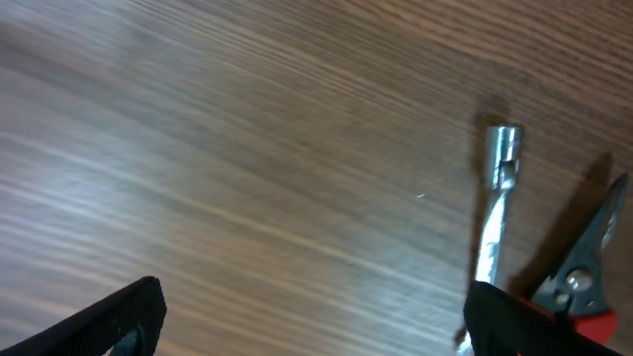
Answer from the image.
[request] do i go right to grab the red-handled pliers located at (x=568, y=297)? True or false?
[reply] True.
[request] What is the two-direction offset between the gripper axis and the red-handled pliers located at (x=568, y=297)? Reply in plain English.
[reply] In the gripper frame, pointing the fingers straight at the red-handled pliers located at (x=568, y=297) calls for a shift of 14.0 centimeters to the right and 6.2 centimeters down.
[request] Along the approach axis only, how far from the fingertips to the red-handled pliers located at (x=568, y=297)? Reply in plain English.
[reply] The approach depth from the fingertips to the red-handled pliers located at (x=568, y=297) is about 6.1 centimeters.
